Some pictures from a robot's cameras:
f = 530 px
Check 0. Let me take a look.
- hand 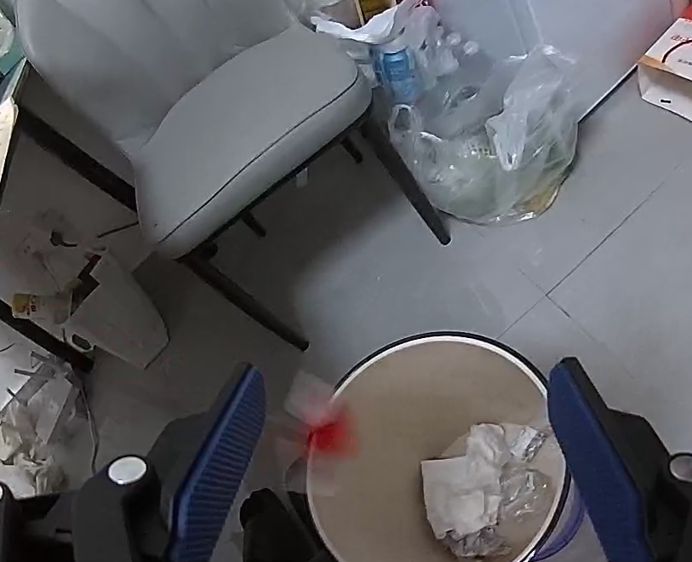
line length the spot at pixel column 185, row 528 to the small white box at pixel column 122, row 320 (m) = 1.299
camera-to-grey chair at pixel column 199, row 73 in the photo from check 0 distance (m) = 0.994
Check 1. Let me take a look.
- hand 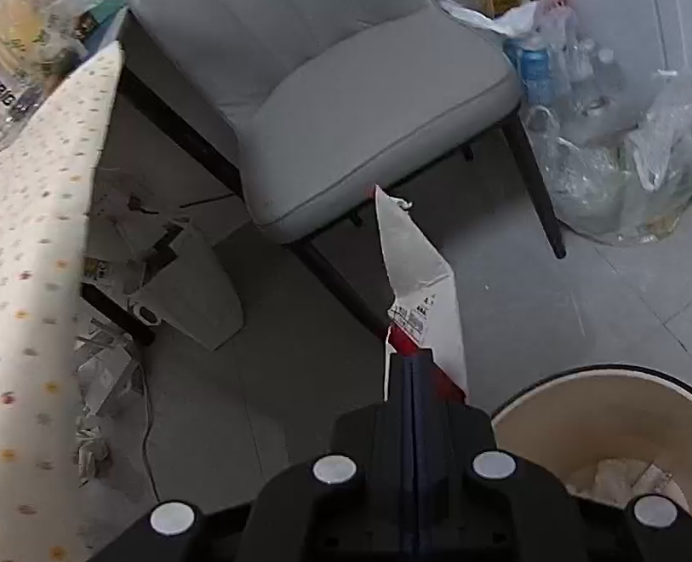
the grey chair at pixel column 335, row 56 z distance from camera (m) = 0.887
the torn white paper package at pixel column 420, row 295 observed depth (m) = 0.141
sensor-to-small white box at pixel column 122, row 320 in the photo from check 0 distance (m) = 1.249
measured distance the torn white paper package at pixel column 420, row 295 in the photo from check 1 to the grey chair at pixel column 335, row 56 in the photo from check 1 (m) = 0.852
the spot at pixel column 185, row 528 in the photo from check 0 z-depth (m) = 0.071
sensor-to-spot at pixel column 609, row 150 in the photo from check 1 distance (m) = 0.805
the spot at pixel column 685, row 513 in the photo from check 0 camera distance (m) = 0.061
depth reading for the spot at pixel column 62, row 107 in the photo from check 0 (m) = 1.046
